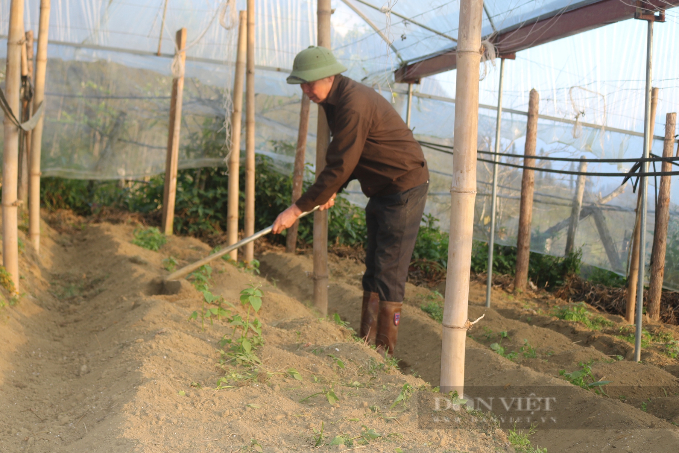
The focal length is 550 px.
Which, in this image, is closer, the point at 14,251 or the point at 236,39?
the point at 14,251

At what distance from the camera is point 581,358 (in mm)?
3396

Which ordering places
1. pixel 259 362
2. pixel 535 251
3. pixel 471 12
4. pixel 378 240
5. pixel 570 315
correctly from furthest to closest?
pixel 535 251 > pixel 570 315 > pixel 378 240 > pixel 259 362 > pixel 471 12

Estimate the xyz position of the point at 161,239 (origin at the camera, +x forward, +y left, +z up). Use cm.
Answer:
(601, 194, -15)

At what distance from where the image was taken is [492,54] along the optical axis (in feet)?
14.5

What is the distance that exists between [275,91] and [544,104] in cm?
305

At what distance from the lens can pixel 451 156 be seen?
20.9ft

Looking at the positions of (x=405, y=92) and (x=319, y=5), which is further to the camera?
(x=405, y=92)

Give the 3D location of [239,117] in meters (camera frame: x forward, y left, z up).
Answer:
(5.23, 0.96, 1.03)

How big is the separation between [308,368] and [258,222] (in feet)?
14.9

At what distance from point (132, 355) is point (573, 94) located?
4.22m

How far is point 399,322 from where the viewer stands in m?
3.91

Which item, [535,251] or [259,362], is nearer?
[259,362]

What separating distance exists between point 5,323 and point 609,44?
4.89 m

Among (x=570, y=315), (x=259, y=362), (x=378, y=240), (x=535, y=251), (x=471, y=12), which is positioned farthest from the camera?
(x=535, y=251)

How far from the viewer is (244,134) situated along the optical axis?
6.60m

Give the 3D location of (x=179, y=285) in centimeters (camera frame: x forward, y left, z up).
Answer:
(390, 113, -42)

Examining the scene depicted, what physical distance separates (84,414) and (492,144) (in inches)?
180

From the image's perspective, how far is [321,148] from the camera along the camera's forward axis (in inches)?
144

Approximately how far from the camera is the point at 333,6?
6.33 meters

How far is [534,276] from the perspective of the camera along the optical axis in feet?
20.4

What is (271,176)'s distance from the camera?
23.0ft

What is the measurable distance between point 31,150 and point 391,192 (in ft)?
10.6
